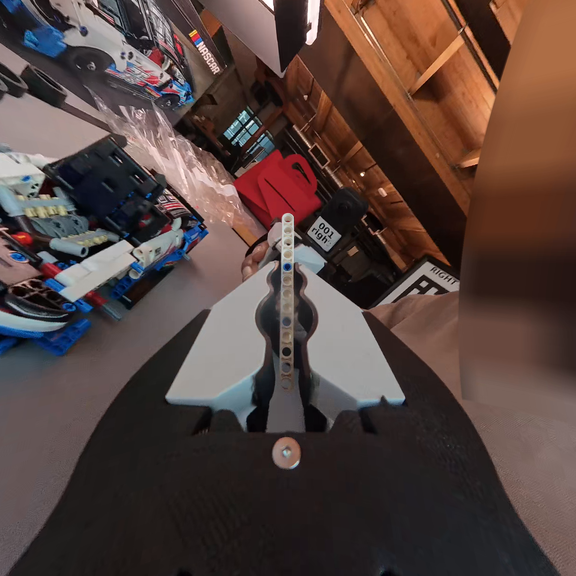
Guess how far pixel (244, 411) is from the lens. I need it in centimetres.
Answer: 7.1
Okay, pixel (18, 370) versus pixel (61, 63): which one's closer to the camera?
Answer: pixel (18, 370)
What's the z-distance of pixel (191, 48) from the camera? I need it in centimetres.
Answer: 48.8
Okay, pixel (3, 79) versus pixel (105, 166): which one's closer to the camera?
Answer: pixel (105, 166)
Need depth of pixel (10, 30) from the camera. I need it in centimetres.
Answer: 33.6
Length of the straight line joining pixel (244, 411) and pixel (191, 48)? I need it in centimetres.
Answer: 69.0
